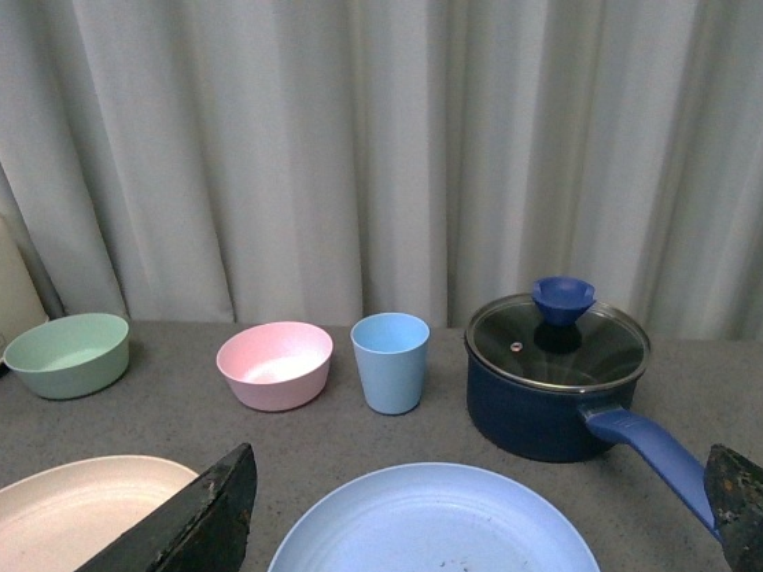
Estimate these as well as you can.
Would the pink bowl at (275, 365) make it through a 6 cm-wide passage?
Nope

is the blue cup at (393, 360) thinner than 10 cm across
Yep

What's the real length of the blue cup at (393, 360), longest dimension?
10.6 cm

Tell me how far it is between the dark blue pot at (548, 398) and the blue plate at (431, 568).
16.4 cm

